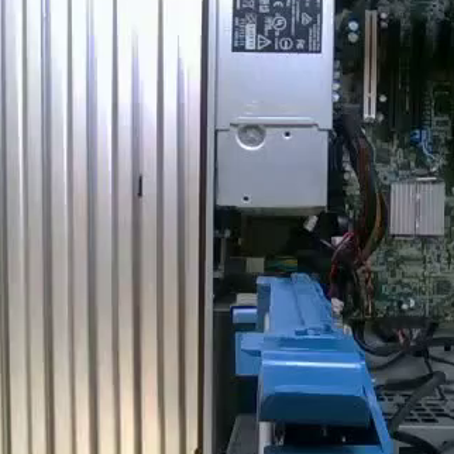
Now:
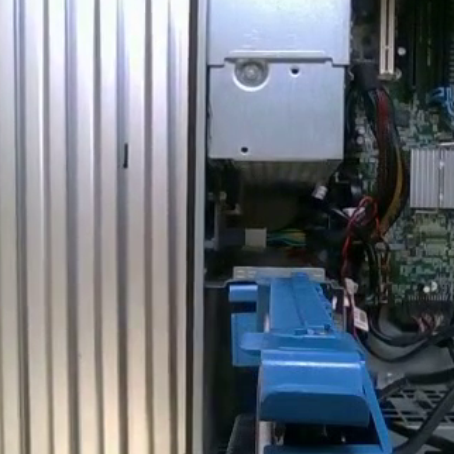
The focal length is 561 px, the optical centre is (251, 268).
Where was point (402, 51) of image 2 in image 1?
[383, 98]
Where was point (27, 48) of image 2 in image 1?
[53, 93]
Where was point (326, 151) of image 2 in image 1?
[313, 200]
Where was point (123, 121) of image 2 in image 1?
[138, 160]
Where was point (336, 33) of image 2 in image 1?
[321, 103]
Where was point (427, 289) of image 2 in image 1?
[406, 306]
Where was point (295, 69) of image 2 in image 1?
[287, 133]
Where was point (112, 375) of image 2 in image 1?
[128, 382]
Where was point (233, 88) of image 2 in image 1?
[236, 147]
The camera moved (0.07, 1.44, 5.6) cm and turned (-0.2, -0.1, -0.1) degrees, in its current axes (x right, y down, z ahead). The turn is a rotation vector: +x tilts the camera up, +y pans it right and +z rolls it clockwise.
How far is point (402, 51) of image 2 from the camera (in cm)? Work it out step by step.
Same point in image 1: (383, 98)
Lens distortion: small
Without the rotation = (383, 98) rotated by (0.2, 0.1, 0.1) degrees = (384, 96)
Parallax in y = 96 - 51 = 45 px
Pixels from centre = 96 - 268 = -172 px
Depth = (focal length × move down - pixels from centre × move ahead) / parallax = (561 × 1.44 - (-172) × 5.6) / 45 = (807.84 - (-963.2)) / 45 = 1771.04 / 45 = 39.4 cm
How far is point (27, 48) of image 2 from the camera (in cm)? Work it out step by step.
Same point in image 1: (53, 93)
Lens distortion: small
Without the rotation = (53, 93) rotated by (0.2, 0.1, 0.1) degrees = (54, 91)
Parallax in y = 91 - 48 = 43 px
Pixels from centre = 91 - 268 = -177 px
Depth = (focal length × move down - pixels from centre × move ahead) / parallax = (561 × 1.44 - (-177) × 5.6) / 43 = (807.84 - (-991.2)) / 43 = 1799.04 / 43 = 41.8 cm
